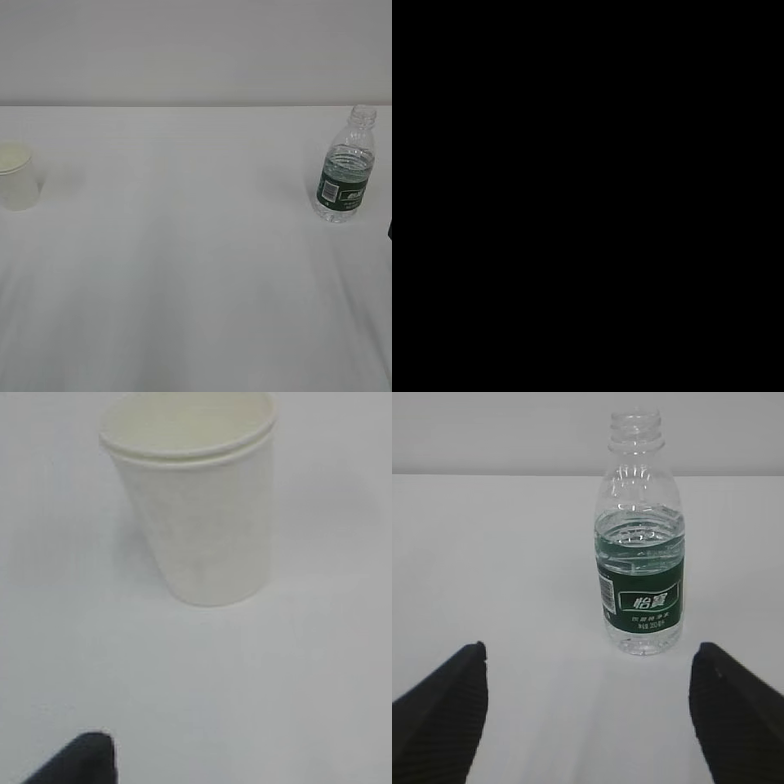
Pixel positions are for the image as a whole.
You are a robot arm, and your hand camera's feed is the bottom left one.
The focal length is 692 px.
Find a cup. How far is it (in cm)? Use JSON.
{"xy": [191, 492], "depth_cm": 27.7}
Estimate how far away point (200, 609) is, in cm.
32.3
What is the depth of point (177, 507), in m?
0.283
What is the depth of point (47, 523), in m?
0.386
